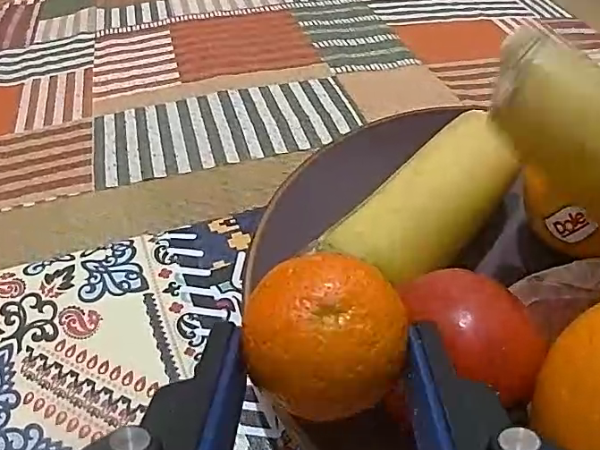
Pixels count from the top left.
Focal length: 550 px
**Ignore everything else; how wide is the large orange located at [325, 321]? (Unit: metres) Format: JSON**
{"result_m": 0.034}

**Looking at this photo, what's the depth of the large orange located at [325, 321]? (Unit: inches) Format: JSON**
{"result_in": 4.2}

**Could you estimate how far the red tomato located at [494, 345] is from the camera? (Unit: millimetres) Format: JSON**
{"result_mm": 125}

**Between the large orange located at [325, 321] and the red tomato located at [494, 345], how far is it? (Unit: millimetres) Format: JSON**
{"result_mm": 46}

